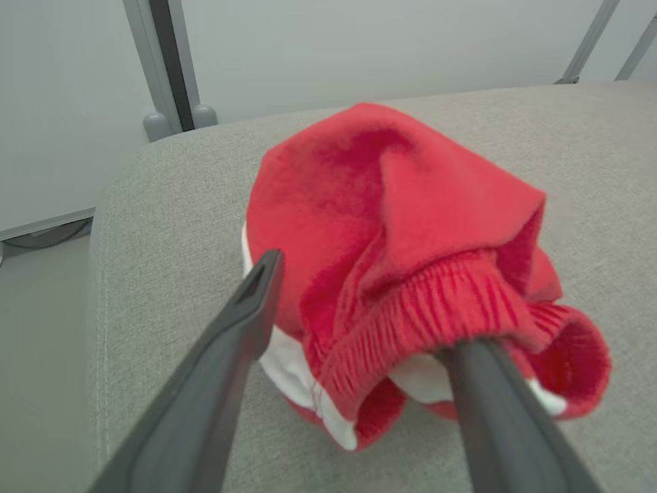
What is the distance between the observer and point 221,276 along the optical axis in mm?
225

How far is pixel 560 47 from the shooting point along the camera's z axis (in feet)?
2.866

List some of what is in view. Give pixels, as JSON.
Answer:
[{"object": "ribbed waistband", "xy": [416, 302]}]

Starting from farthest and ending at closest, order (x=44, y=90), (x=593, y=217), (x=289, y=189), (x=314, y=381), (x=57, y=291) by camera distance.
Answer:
(x=57, y=291) → (x=44, y=90) → (x=593, y=217) → (x=289, y=189) → (x=314, y=381)

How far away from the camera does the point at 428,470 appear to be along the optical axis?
0.505 ft

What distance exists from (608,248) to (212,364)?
307mm

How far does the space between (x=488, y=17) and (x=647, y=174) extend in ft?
1.929

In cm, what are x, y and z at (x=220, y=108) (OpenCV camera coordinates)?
(-20.2, -25.9, 63.6)

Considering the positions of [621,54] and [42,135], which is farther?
[621,54]

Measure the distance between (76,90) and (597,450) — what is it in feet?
2.344

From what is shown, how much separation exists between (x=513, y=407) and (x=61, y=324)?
727 mm

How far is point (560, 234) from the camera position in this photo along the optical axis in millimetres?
254

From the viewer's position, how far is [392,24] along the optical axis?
641mm

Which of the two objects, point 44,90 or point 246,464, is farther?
point 44,90

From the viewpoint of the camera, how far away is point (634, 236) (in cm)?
26.0

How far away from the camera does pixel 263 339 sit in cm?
8.6

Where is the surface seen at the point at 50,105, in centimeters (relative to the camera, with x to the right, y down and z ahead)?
(-41.6, -21.2, 51.0)

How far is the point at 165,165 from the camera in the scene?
316 mm
